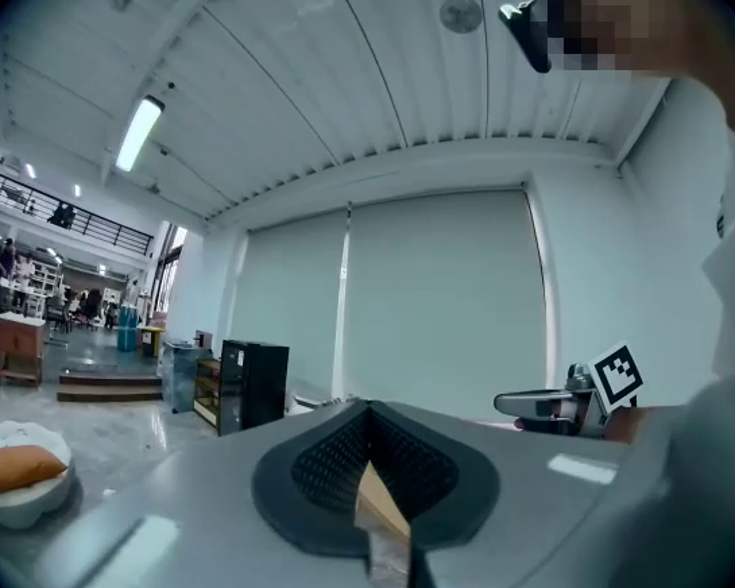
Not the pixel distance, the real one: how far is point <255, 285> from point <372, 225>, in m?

About 1.730 m

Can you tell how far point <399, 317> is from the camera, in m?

About 1.715 m

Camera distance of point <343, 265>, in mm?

About 2053 mm

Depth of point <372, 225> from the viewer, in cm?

About 202.0 cm

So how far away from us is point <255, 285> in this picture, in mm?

About 2522 mm

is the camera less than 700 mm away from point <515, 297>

No

